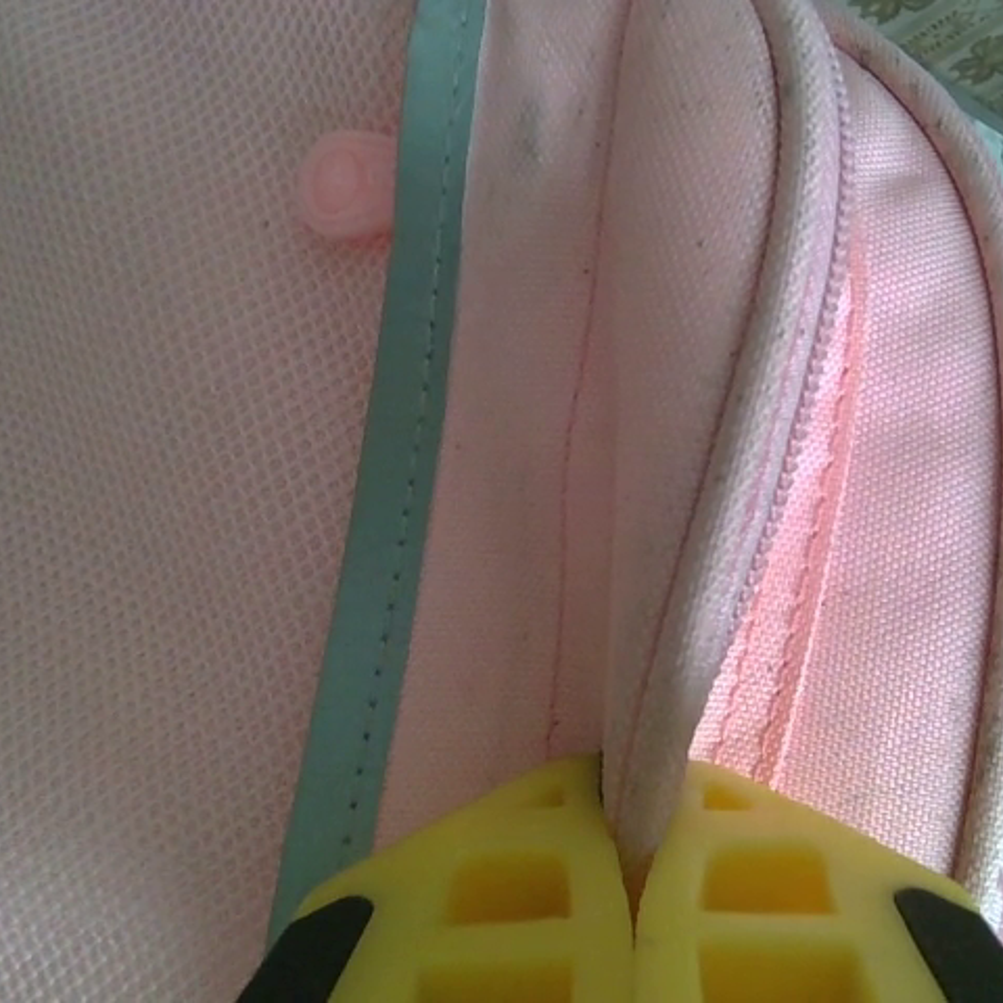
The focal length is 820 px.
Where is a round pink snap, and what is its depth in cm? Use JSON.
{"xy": [345, 180], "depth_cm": 9.7}
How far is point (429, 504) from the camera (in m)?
0.10
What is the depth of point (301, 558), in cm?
9.9
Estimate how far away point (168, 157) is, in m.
0.10
